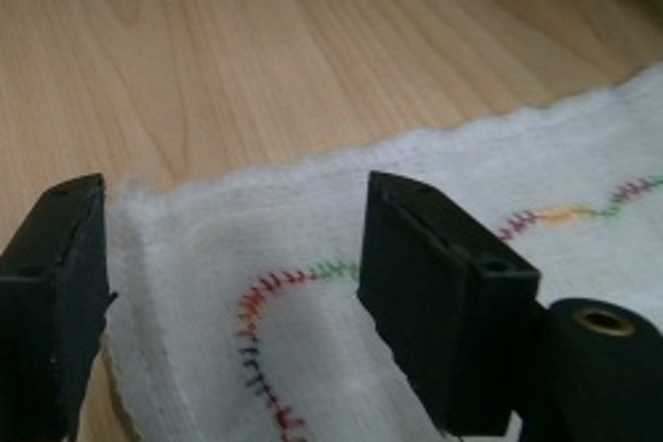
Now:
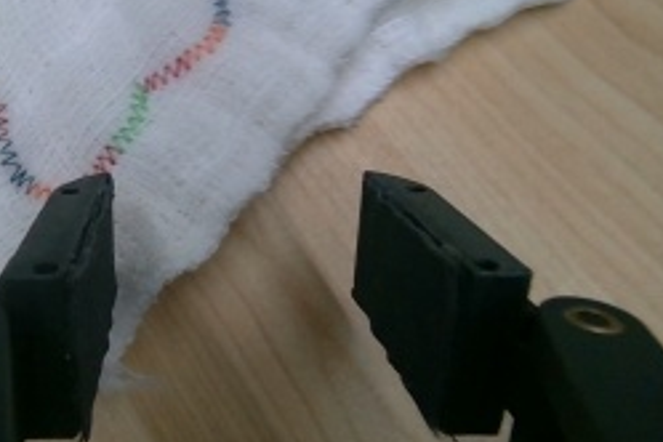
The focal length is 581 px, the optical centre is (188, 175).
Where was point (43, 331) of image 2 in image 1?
on the gripper
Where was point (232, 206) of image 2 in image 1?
moved
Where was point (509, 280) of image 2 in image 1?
on the gripper
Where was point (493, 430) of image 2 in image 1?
on the gripper
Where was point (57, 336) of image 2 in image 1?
on the gripper
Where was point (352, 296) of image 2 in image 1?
on the gripper
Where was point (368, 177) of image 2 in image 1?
on the gripper
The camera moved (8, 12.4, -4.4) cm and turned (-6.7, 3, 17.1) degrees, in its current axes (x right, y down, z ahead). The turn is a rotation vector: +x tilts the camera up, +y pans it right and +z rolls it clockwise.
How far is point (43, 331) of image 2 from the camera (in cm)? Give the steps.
In image 1: it moves with the camera, so can't triangulate
Estimated depth: about 6.5 cm
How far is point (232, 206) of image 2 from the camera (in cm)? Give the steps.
In image 1: it moved, so can't triangulate
Estimated depth: about 10.4 cm
